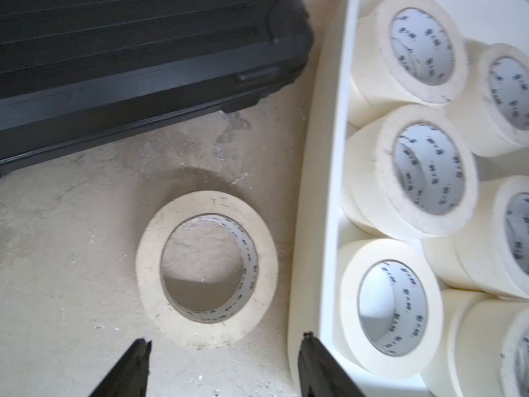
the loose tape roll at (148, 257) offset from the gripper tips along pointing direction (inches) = 4.0
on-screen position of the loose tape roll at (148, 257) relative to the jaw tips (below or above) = above
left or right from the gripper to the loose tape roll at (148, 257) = left
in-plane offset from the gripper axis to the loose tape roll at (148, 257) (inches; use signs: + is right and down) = (-2.4, 1.5)
